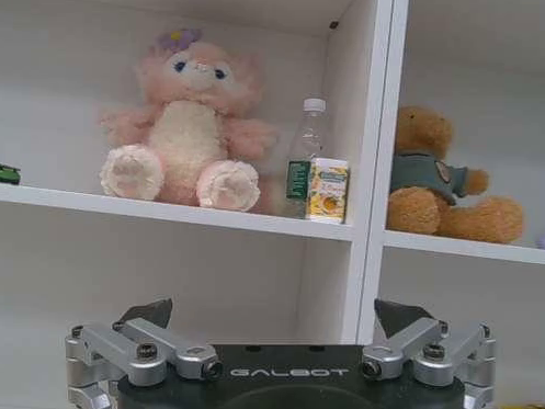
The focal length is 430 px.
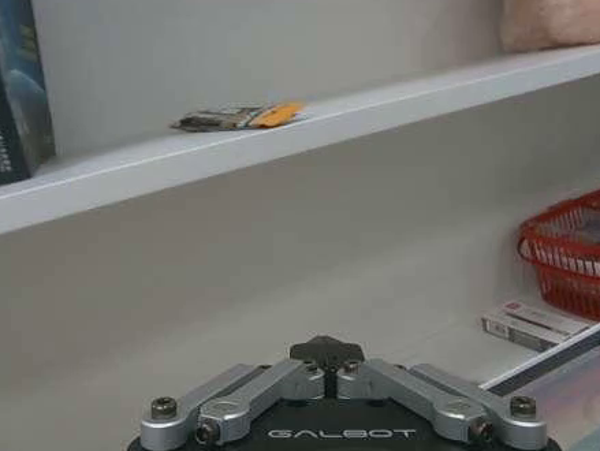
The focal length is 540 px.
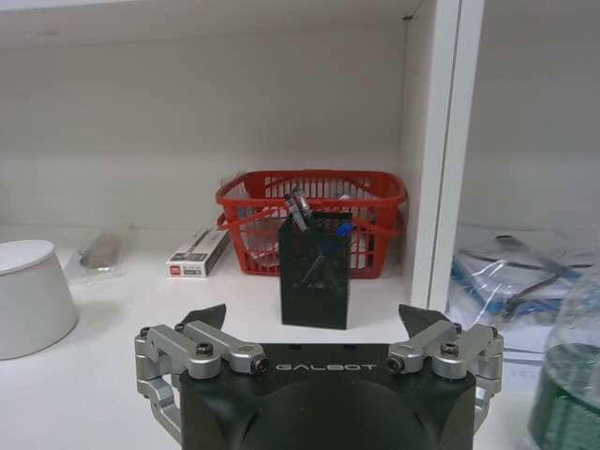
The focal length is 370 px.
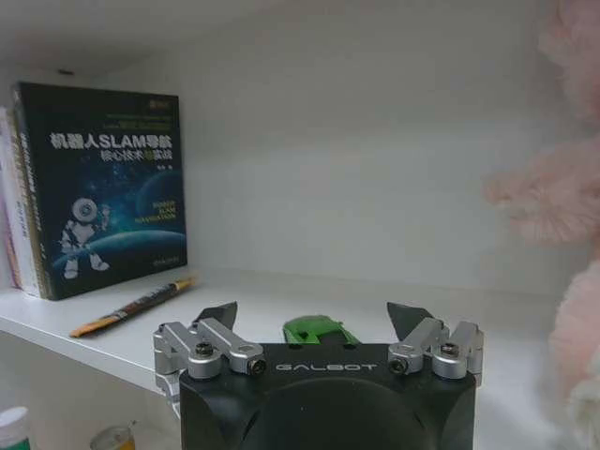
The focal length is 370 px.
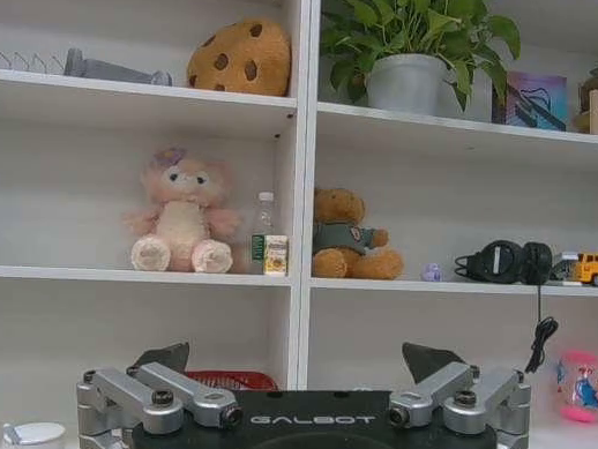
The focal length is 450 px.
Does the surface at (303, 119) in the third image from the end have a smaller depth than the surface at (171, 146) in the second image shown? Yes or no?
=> No
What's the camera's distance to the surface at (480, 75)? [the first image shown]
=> 794 millimetres
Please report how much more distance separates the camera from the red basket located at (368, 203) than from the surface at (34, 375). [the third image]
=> 96 millimetres
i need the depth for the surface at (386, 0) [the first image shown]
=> 521 millimetres
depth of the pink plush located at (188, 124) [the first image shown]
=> 581 millimetres
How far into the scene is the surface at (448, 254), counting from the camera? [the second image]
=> 724 millimetres
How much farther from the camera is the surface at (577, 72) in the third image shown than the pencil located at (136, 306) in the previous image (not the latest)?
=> 131 millimetres
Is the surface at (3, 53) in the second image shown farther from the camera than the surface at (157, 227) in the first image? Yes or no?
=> No
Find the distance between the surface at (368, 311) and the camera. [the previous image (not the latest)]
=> 337 millimetres
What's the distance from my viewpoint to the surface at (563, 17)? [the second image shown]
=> 535 millimetres
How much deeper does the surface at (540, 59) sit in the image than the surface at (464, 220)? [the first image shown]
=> 141 millimetres
